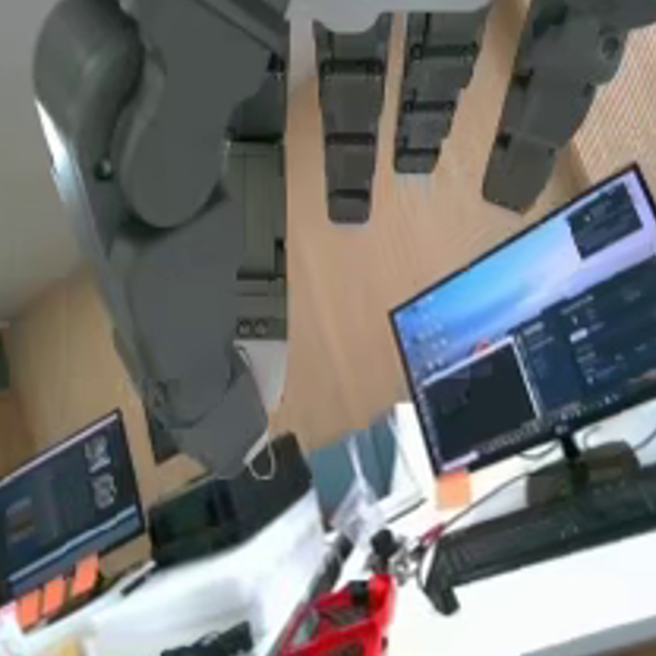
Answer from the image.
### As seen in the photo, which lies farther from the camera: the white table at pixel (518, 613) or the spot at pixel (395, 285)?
The spot at pixel (395, 285) is farther.

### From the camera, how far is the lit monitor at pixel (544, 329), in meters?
Around 0.88 metres.

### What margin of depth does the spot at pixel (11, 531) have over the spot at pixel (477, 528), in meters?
by 0.68 metres

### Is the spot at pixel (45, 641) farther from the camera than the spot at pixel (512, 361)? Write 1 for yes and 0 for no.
1

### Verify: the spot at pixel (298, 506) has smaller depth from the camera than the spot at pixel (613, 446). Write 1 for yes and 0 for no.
0

